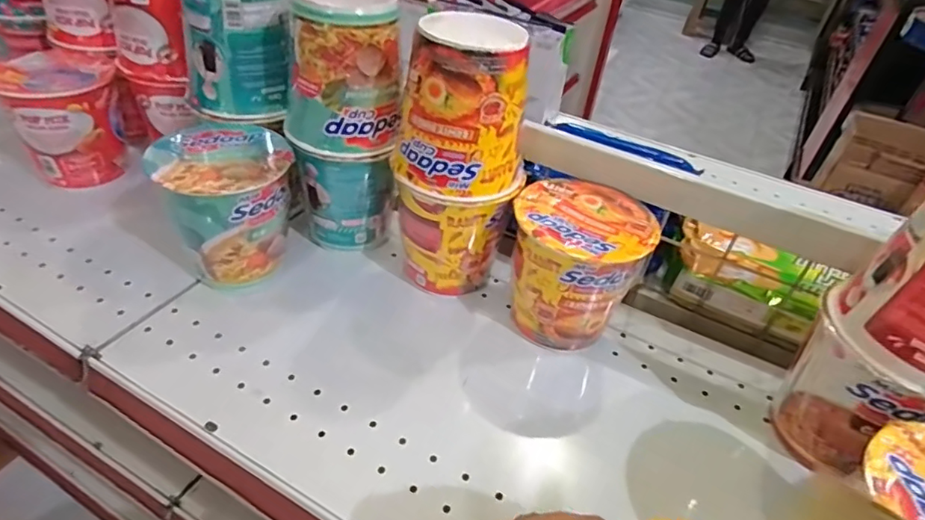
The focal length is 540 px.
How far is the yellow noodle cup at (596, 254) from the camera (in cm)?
44.7
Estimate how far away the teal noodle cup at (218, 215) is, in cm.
46.4
